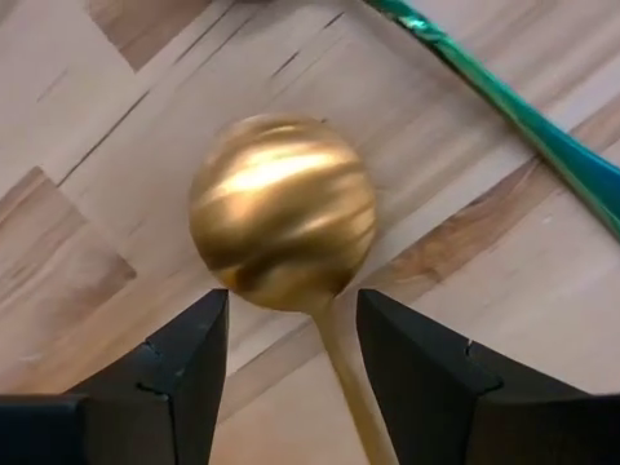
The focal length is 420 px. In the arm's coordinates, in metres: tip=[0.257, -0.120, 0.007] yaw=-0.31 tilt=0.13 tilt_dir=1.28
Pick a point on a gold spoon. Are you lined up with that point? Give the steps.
Gold spoon: pixel (280, 211)
Spot straight below the gripper: (297, 305)
Error right in the image ≈ -0.004 m
Error up in the image ≈ 0.026 m
Image right, in the arm's axes = (cos(yaw), sin(yaw)) = (cos(-0.31), sin(-0.31)) = (0.952, -0.305)
Image up, in the arm's axes = (-sin(yaw), cos(yaw)) = (0.305, 0.952)
Move = error right * image right + error up * image up = -0.004 * (0.952, -0.305) + 0.026 * (0.305, 0.952) = (0.004, 0.026) m
Goal = tip + move = (0.257, -0.120) + (0.004, 0.026) = (0.261, -0.094) m
Length of the move = sqrt(0.004^2 + 0.026^2) = 0.026 m
Lined up (within 0.02 m)? 0.026 >= 0.02, so no
